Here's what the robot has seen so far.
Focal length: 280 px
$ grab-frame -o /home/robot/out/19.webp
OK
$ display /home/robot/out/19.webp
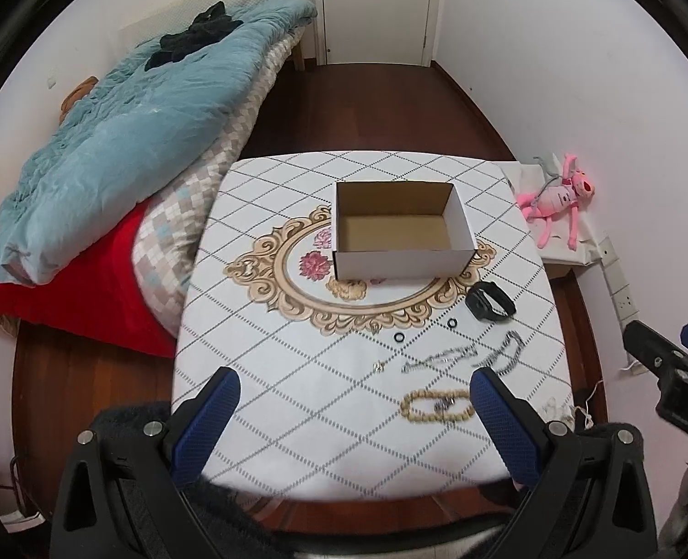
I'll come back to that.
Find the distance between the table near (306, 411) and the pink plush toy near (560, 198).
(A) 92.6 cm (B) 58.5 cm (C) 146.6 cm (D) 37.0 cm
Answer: (A)
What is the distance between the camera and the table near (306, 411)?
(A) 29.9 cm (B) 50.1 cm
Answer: (A)
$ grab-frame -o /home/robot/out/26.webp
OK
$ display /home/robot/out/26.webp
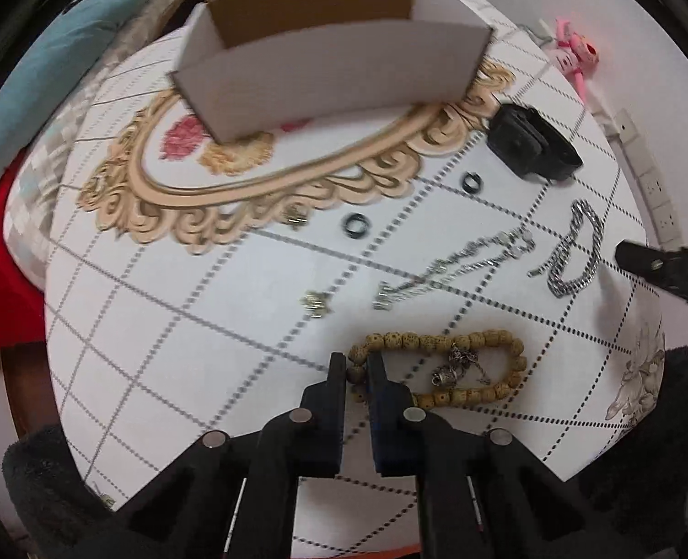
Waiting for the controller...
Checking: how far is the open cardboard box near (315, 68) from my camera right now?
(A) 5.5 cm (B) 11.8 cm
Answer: (B)
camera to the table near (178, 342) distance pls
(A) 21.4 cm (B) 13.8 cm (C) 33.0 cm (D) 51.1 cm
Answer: (B)
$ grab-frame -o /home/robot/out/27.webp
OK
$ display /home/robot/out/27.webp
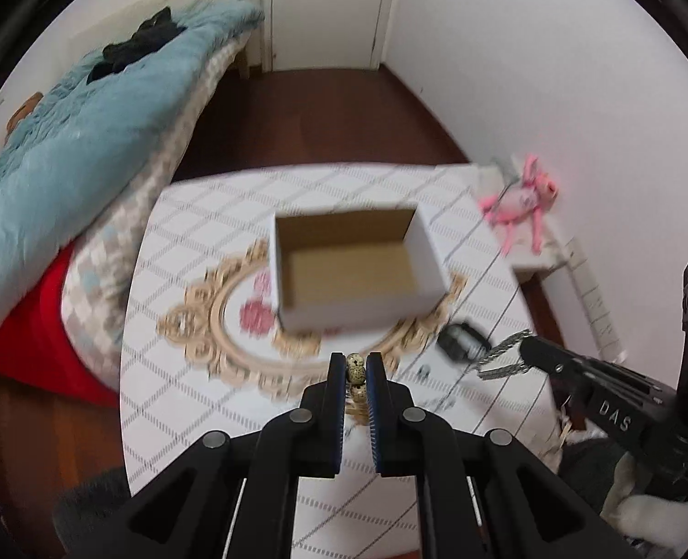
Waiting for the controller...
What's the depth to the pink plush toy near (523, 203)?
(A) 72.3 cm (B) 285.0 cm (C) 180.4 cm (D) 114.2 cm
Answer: (A)
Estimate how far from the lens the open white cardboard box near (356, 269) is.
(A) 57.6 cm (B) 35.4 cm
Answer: (B)
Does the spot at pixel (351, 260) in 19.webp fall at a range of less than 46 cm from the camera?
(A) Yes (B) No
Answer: (A)
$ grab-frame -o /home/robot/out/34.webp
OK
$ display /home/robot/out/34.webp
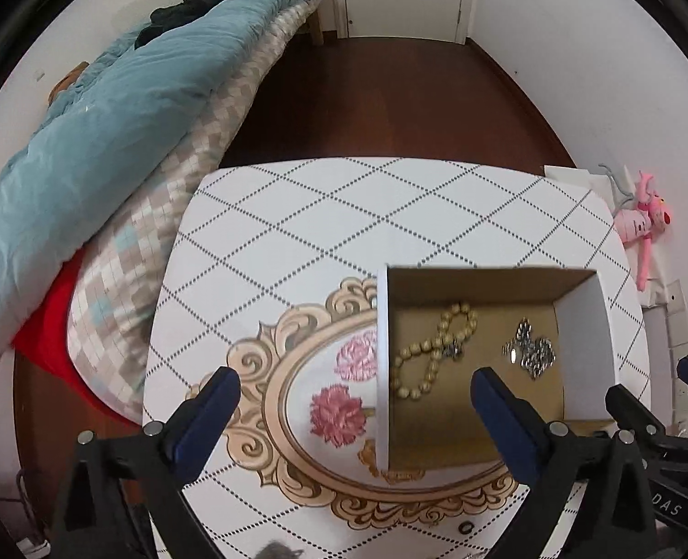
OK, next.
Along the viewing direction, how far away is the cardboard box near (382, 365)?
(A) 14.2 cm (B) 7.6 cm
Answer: (A)
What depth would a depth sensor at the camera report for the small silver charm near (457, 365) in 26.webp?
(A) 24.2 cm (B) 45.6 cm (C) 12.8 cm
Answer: (C)
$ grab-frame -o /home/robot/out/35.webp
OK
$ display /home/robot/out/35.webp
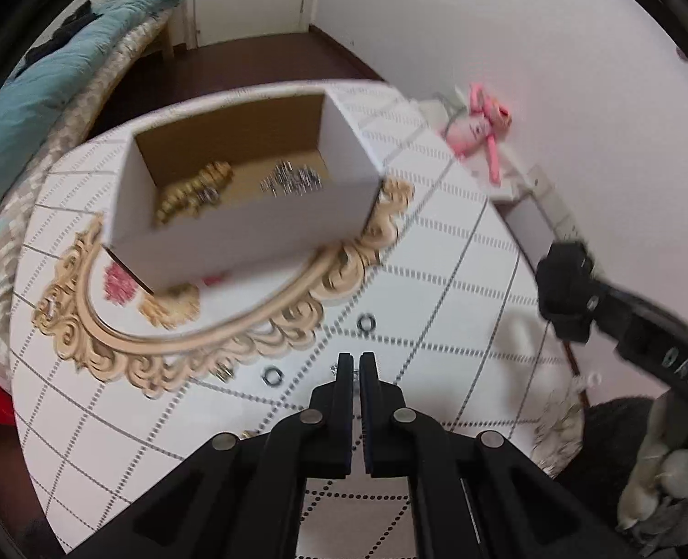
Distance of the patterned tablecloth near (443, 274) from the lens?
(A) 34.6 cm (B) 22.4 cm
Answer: (B)
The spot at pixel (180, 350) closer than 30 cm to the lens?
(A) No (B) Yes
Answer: (B)
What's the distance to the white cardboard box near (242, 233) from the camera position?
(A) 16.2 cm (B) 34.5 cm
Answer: (A)
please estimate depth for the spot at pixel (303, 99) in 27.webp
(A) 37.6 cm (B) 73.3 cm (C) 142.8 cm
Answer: (C)
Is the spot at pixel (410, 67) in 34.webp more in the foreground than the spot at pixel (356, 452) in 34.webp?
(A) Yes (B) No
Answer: (B)
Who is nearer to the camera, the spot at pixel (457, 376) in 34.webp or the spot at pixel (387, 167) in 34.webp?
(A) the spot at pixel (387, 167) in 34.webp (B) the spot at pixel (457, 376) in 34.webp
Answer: (B)
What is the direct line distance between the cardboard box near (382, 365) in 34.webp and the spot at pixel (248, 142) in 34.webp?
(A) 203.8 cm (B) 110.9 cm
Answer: (B)
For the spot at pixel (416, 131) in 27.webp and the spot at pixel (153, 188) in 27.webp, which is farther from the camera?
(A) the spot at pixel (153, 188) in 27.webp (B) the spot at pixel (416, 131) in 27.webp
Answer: (B)
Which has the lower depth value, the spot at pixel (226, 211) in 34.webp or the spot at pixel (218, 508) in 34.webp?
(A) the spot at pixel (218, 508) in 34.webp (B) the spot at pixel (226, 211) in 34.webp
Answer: (A)
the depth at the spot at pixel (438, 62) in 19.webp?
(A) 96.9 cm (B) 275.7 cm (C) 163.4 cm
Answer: (C)
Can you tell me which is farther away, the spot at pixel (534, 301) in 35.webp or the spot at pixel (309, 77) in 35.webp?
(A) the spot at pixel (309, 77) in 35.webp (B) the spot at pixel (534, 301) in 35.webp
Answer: (A)
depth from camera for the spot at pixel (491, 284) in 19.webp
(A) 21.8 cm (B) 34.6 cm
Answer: (B)
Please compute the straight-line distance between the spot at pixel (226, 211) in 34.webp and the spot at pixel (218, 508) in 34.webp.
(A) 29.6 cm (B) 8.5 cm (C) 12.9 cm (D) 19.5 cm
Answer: (A)
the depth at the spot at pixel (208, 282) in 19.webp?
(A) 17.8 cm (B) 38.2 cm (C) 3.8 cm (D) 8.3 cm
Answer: (B)
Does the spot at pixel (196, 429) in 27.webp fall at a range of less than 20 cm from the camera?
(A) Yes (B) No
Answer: (B)
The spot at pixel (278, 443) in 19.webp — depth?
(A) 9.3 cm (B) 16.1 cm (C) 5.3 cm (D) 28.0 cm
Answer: (D)
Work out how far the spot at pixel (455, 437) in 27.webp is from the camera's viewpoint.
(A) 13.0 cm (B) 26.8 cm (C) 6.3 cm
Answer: (C)
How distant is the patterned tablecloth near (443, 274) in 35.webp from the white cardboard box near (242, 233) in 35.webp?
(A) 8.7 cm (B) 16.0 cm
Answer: (B)
